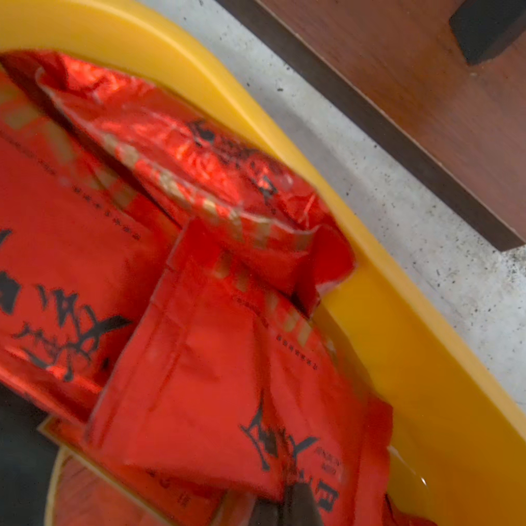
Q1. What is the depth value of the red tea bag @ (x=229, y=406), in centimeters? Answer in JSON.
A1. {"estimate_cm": 8.9}

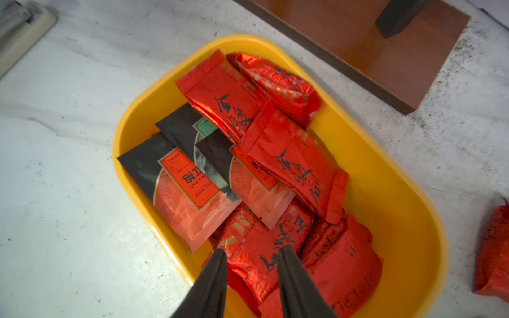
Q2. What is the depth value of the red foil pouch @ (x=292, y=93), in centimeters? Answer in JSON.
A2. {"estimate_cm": 14.6}

